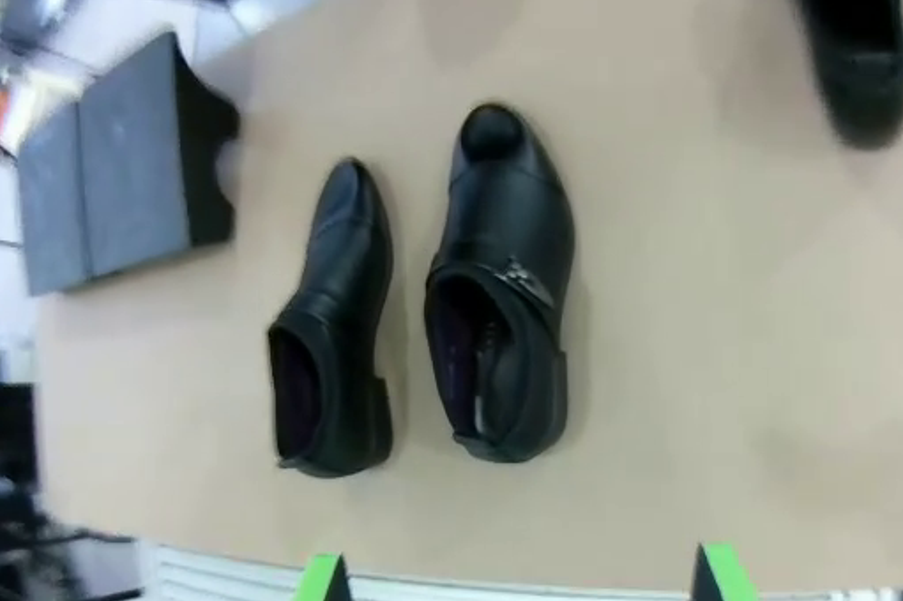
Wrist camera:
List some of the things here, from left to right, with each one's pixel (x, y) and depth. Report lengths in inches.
1. dark gray block: [128, 179], 23.3 in
2. black leather shoe: [331, 407], 18.1 in
3. black leather shoe: [497, 285], 15.6 in

